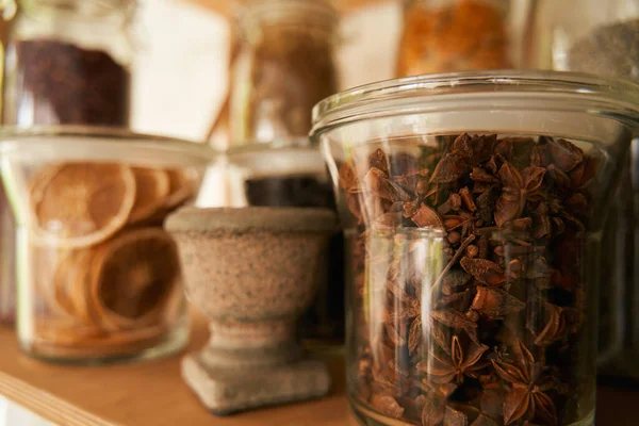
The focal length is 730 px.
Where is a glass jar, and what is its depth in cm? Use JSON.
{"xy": [296, 190], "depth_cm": 38.5}
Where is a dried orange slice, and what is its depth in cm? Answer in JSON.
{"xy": [82, 202], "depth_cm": 39.1}
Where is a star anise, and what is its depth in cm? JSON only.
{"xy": [455, 363], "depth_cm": 27.4}
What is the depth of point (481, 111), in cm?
27.6
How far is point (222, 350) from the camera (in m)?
0.344
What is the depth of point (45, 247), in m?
0.394
